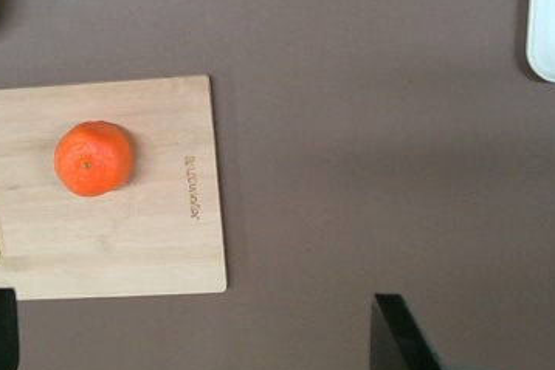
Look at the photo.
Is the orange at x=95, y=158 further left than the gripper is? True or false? true
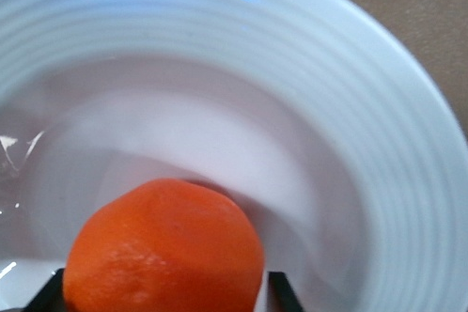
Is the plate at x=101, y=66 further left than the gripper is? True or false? true
